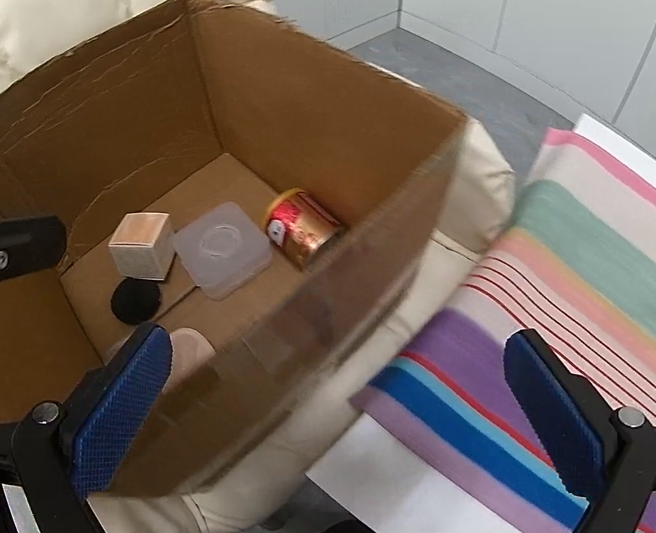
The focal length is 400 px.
| farther from lens, pixel (257,310) or pixel (63,389) | pixel (257,310) |
| depth at pixel (601,450) (inches) | 2 |
| estimated depth of pixel (310,506) (inches) | 25 |
